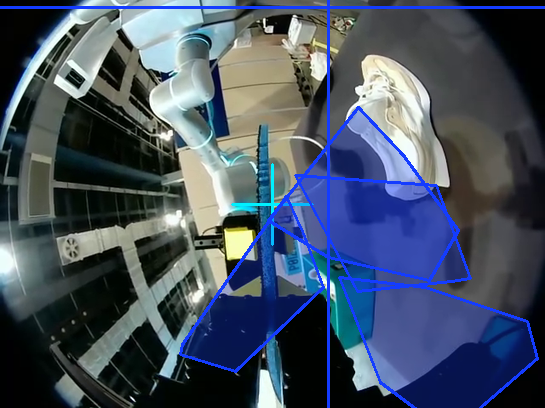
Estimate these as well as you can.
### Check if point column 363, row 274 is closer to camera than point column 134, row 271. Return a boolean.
true

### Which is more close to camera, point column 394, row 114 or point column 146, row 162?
point column 394, row 114

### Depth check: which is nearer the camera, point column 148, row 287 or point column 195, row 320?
point column 148, row 287

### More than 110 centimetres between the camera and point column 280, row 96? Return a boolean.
true

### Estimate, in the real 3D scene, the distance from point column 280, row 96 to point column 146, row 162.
485 centimetres

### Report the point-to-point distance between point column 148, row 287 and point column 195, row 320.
292 centimetres

